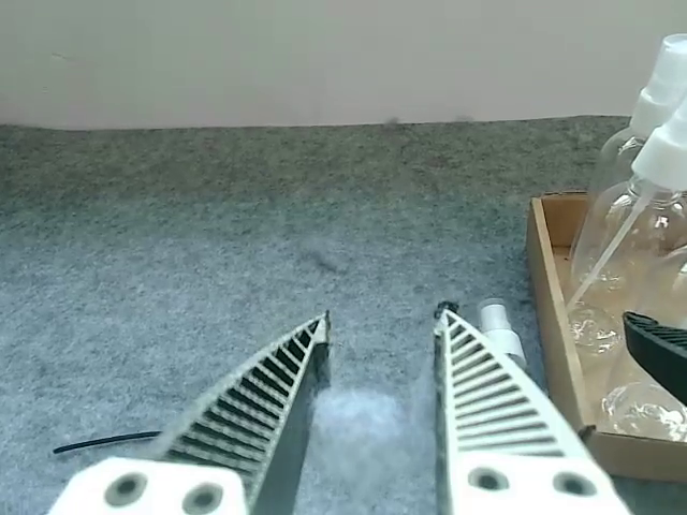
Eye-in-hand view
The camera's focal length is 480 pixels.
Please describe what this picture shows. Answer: The picture shows an open two-fingered gripper above a grey, felt-like surface, with a cardboard box of clear spray bottles on the right and a pale wall in the background.
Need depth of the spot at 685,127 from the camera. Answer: Estimated at 176 mm.
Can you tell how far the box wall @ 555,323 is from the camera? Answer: The depth is 234 mm.
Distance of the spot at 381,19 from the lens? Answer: Its depth is about 395 mm.
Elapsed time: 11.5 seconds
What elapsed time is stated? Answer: The stated elapsed time is 11.5 seconds.
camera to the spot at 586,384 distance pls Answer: It's about 246 mm away.
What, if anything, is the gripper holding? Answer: The gripper does not appear to be holding anything.
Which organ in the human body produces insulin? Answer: The pancreas
